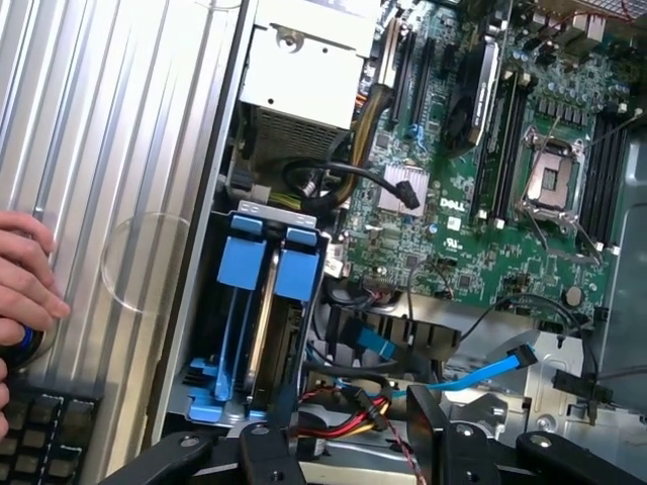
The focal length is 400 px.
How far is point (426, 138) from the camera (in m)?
0.39
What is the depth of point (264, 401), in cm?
22.6
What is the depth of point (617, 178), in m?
0.42
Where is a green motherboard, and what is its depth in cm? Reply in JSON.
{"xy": [488, 262], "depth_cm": 39.8}
